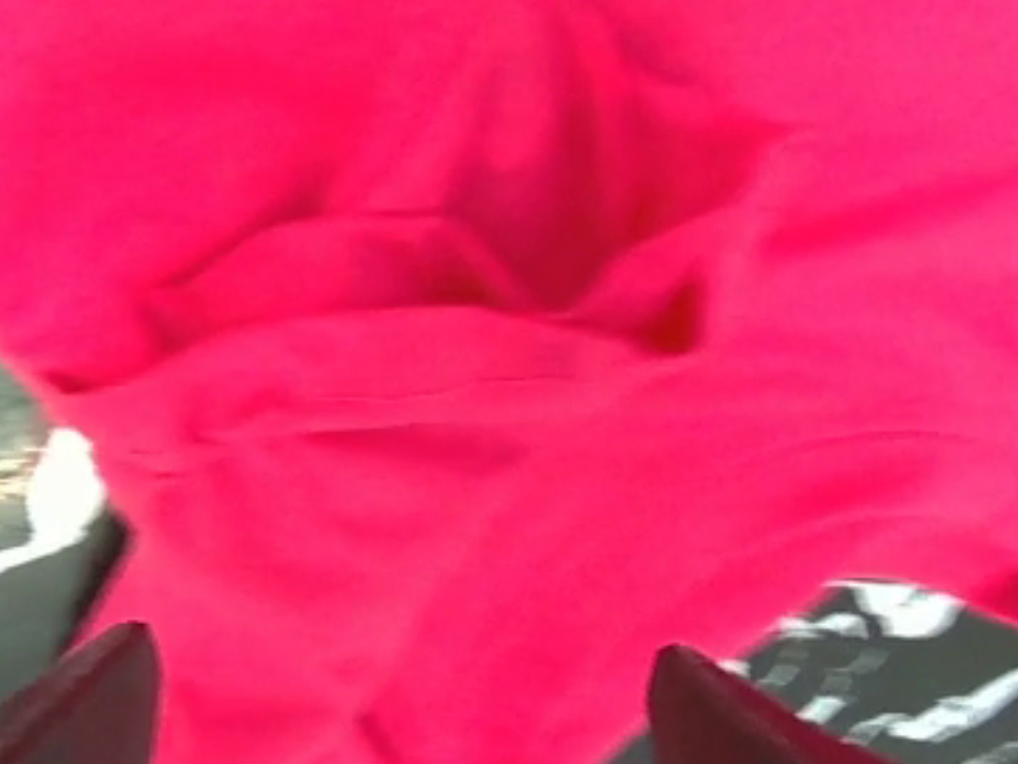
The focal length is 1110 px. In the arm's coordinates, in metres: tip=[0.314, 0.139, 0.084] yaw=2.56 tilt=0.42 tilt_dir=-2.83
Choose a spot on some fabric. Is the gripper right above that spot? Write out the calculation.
Fabric: pixel (545, 255)
Where the gripper would land: (318, 486)
Gap right in the image ≈ 0.041 m
Gap up in the image ≈ 0.036 m
Image right, in the arm's axes = (cos(yaw), sin(yaw)) = (cos(2.56), sin(2.56)) = (-0.836, 0.549)
Image up, in the arm's axes = (-sin(yaw), cos(yaw)) = (-0.549, -0.836)
Move = gap right · image right + gap up · image up = 0.041 · (-0.836, 0.549) + 0.036 · (-0.549, -0.836) = (-0.054, -0.008) m
Goal = tip + move = (0.314, 0.139) + (-0.054, -0.008) = (0.260, 0.131) m
Length of the move = √((-0.054)² + (-0.008)²) = 0.055 m
Lined up (within 0.02 m)? 0.055 ≥ 0.02, so no
